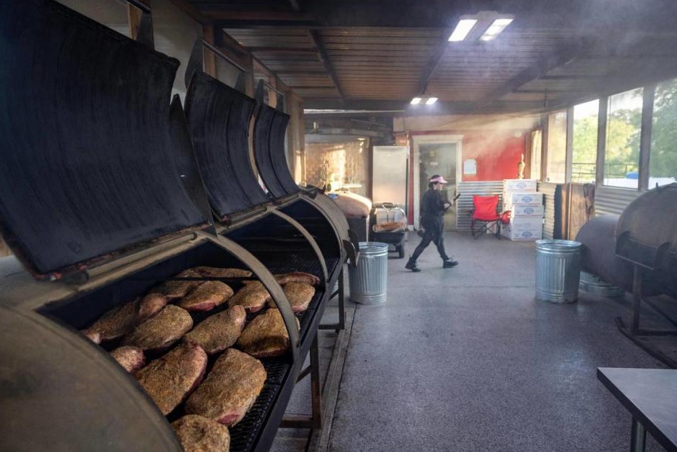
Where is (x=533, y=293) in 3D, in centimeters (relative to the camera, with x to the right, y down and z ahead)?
(284, 97, 626)

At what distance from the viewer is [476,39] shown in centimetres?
428

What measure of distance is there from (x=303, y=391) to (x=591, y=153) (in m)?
27.9

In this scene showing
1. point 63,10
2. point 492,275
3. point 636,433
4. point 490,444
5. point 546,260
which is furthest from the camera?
point 492,275

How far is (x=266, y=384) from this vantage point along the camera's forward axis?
5.10ft

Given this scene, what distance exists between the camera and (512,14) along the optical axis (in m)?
3.55

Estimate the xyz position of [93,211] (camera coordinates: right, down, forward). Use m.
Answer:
(-0.74, -0.04, 1.30)

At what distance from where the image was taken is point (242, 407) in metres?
1.38

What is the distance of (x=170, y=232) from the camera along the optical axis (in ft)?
4.97

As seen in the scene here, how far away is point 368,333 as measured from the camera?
16.1 feet

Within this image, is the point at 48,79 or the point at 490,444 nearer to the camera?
the point at 48,79

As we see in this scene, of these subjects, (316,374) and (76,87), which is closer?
(76,87)

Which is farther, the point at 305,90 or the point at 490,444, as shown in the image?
the point at 305,90

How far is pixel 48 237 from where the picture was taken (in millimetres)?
1069

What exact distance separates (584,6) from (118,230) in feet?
13.0

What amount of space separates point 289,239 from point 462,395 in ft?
6.39

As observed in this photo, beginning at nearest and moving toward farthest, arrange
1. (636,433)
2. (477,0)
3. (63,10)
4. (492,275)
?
1. (63,10)
2. (636,433)
3. (477,0)
4. (492,275)

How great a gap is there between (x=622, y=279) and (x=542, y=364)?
195cm

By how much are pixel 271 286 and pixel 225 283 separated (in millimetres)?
914

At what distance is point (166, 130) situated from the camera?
72.8 inches

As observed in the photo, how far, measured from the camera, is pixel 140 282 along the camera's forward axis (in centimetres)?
211

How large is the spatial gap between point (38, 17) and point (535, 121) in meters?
12.5

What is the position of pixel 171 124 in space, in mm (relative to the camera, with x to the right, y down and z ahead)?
(-756, -460, 1953)
